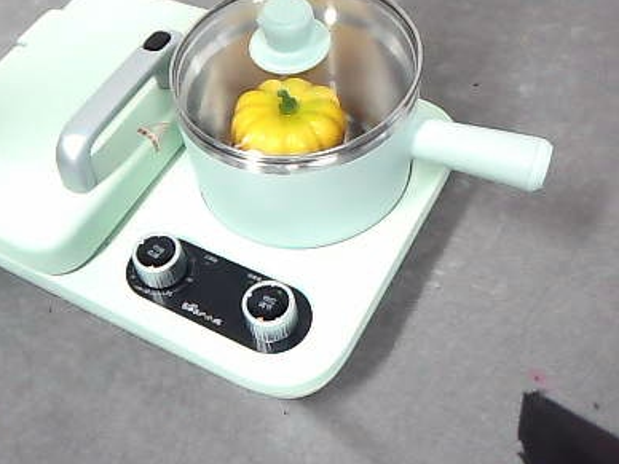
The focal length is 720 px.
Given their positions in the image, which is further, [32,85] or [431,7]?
[431,7]

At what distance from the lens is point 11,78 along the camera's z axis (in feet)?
1.797

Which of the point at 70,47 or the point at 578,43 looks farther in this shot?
the point at 578,43

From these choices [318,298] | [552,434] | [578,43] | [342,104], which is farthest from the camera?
[578,43]

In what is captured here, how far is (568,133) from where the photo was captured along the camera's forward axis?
1.940 ft

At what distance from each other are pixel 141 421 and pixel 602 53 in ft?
1.592

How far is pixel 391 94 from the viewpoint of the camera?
463 millimetres

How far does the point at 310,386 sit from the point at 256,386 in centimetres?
3.3

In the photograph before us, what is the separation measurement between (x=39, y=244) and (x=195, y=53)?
16.3 centimetres

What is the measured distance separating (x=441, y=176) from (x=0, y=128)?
320mm

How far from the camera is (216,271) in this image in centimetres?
47.0

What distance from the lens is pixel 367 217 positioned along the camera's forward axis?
473 millimetres

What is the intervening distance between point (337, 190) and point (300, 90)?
9.7 centimetres

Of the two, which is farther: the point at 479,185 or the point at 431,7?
the point at 431,7

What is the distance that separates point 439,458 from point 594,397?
0.105 metres

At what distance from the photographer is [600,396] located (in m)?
0.466

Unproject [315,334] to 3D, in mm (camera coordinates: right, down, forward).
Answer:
(3, 63, 442)

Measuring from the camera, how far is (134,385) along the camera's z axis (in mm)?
487

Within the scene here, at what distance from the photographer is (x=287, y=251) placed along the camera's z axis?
479mm

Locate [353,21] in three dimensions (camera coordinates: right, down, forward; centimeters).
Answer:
(2.8, -13.6, 47.3)

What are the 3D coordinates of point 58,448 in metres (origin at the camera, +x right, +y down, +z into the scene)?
(-0.166, 0.144, 0.464)

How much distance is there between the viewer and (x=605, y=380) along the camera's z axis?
0.472 m

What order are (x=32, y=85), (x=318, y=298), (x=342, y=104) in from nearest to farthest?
(x=318, y=298)
(x=342, y=104)
(x=32, y=85)
